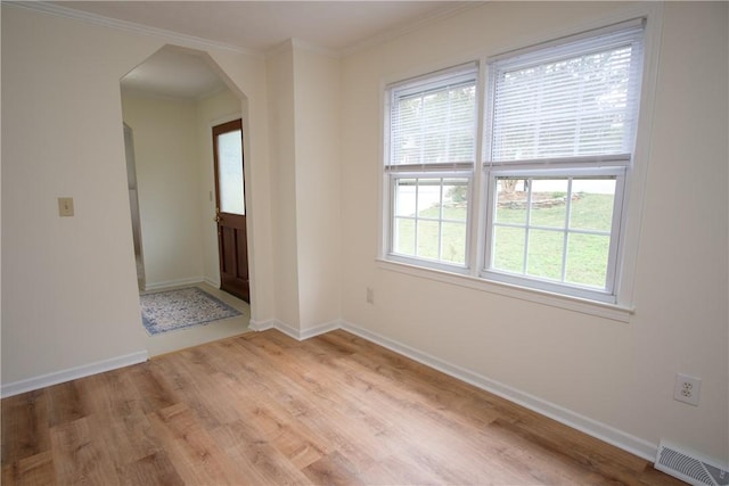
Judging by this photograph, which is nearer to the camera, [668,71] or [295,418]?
[668,71]

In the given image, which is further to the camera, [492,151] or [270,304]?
[270,304]

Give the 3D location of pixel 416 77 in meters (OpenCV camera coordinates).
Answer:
(0.36, -1.15, 2.70)

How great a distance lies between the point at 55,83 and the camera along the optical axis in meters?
2.40

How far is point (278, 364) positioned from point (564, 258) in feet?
6.71

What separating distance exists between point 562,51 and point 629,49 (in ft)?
1.00

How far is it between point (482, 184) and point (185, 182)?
405 centimetres

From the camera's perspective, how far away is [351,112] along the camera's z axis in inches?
127

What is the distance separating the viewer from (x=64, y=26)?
7.87ft

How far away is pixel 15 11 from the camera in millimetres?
2252

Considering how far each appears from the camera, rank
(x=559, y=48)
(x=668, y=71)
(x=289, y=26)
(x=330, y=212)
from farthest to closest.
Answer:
(x=330, y=212) > (x=289, y=26) > (x=559, y=48) > (x=668, y=71)

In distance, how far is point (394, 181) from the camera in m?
3.02

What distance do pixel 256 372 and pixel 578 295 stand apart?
2112mm

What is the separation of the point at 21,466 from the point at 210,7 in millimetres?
2636

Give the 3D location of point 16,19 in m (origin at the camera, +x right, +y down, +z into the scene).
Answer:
(-2.03, -1.30, 2.26)

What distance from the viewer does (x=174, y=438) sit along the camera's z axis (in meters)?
2.01

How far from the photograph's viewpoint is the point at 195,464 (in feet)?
5.98

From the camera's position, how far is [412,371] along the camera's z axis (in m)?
2.74

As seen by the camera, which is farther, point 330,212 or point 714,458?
point 330,212

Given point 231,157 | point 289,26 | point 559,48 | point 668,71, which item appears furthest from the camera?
point 231,157

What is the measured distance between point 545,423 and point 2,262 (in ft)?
10.8

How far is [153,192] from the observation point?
4777mm

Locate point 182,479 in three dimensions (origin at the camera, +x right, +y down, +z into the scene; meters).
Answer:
(-0.81, 1.06, 1.73)
